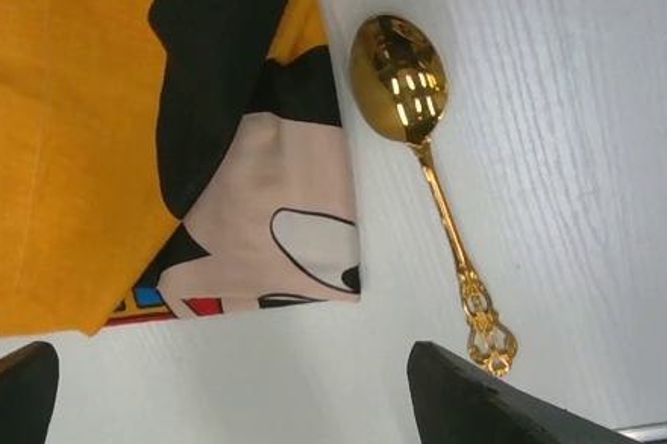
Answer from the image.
Which is closest to the gripper fingers — the gold spoon located at (399,79) or the orange cloth located at (5,5)?
Answer: the gold spoon
